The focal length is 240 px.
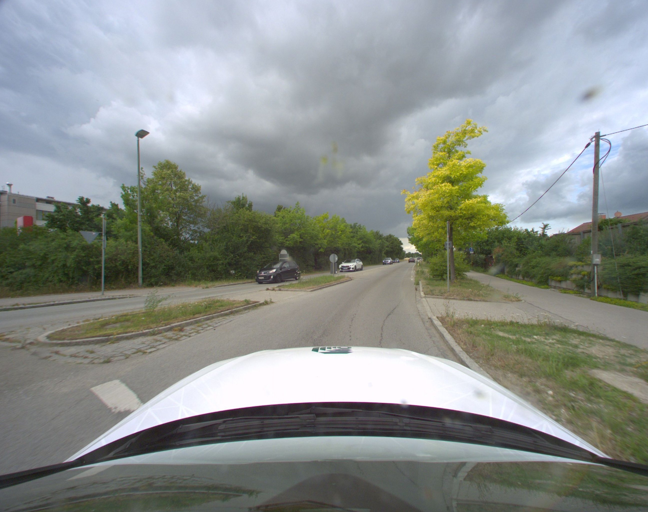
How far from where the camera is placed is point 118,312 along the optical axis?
592cm

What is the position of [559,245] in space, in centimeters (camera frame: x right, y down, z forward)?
(1455, -59, 1524)

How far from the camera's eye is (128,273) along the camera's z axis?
1324 centimetres

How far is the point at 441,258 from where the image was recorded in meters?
14.7

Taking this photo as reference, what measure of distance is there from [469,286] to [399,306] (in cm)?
554

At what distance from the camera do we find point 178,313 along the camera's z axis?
5.83m

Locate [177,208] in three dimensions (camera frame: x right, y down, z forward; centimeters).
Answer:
(-1125, -337, 1801)

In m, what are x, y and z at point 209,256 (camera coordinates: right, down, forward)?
(-7.95, 0.15, 16.24)

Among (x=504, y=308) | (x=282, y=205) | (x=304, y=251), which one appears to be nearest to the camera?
(x=504, y=308)

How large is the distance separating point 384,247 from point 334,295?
57642 mm

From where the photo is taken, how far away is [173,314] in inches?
227

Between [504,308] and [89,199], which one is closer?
[504,308]

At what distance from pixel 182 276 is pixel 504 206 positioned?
1801cm

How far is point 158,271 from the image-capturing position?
1388 centimetres

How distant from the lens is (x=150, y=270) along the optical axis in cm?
1361

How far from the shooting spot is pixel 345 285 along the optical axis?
1268cm

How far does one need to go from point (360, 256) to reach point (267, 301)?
4486cm

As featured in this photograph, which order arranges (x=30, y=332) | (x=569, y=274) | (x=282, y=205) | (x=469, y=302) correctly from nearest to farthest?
(x=30, y=332) < (x=469, y=302) < (x=569, y=274) < (x=282, y=205)

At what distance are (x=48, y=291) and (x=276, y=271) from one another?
33.6ft

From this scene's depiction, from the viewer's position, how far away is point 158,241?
15.5 meters

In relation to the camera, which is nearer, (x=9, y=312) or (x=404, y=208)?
(x=9, y=312)

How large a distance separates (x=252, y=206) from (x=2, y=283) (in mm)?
16986
